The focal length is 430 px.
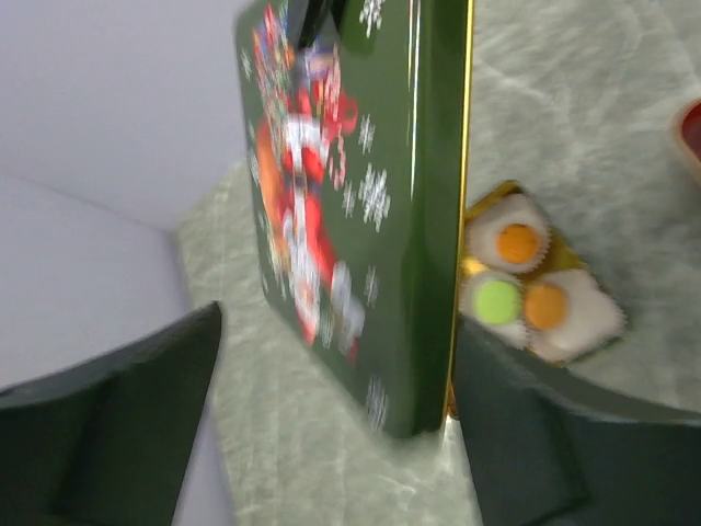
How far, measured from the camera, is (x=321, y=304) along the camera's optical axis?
179mm

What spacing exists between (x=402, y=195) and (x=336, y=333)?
0.072m

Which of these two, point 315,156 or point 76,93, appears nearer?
point 315,156

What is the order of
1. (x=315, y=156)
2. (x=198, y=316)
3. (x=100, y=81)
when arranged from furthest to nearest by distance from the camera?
(x=100, y=81), (x=315, y=156), (x=198, y=316)

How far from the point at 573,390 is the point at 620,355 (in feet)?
1.146

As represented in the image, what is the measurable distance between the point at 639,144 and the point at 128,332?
0.676 m

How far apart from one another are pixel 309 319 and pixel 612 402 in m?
0.138

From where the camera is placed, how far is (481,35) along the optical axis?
1.744ft

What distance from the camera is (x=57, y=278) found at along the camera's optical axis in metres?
0.591

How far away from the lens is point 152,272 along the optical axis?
738 mm

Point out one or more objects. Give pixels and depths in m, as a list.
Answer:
- lid [362, 207]: 0.137 m

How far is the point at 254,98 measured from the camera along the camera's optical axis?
0.717 feet

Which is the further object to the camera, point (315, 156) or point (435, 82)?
point (315, 156)

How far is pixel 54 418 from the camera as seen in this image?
66mm

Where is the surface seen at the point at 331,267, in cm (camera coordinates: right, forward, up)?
(-0.7, 16.5, -0.1)

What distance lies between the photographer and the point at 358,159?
0.441 feet

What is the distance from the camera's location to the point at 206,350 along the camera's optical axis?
0.135 metres

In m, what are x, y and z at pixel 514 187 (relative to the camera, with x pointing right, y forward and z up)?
(0.160, 0.414, 0.075)
